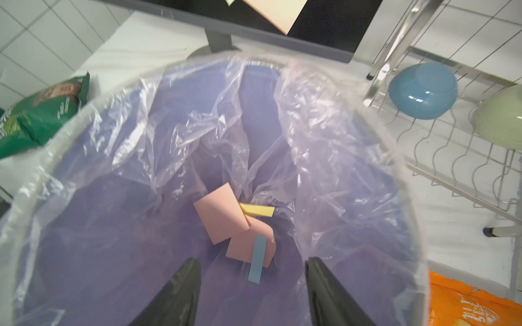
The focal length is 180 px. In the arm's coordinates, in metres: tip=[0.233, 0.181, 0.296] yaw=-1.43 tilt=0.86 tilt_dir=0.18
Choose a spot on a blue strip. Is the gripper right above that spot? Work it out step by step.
Blue strip: at (257, 259)
Going straight down, the gripper lands at: (259, 252)
Error right in the image ≈ -0.003 m
Error up in the image ≈ -0.009 m
Image right, in the arm's axes = (cos(yaw), sin(yaw)) = (cos(-1.43), sin(-1.43)) = (0.140, -0.990)
Image up, in the arm's axes = (-sin(yaw), cos(yaw)) = (0.990, 0.140)
Move = error right * image right + error up * image up = -0.003 * (0.140, -0.990) + (-0.009) * (0.990, 0.140) = (-0.009, 0.002) m
Goal = tip + move = (0.233, 0.181) + (-0.009, 0.002) = (0.224, 0.183) m
Distance to move = sqrt((-0.009)^2 + 0.002^2) = 0.009 m
Lined up (within 0.02 m)? 0.009 < 0.02, so yes
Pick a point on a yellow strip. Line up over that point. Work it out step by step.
Yellow strip: at (258, 210)
Going straight down, the gripper lands at: (259, 252)
Error right in the image ≈ -0.002 m
Error up in the image ≈ 0.057 m
Image right, in the arm's axes = (cos(yaw), sin(yaw)) = (cos(-1.43), sin(-1.43)) = (0.140, -0.990)
Image up, in the arm's axes = (-sin(yaw), cos(yaw)) = (0.990, 0.140)
Move = error right * image right + error up * image up = -0.002 * (0.140, -0.990) + 0.057 * (0.990, 0.140) = (0.056, 0.010) m
Goal = tip + move = (0.233, 0.181) + (0.056, 0.010) = (0.289, 0.191) m
Distance to move = sqrt(0.056^2 + 0.010^2) = 0.057 m
Lined up before the move (within 0.02 m)? 0.057 >= 0.02, so no
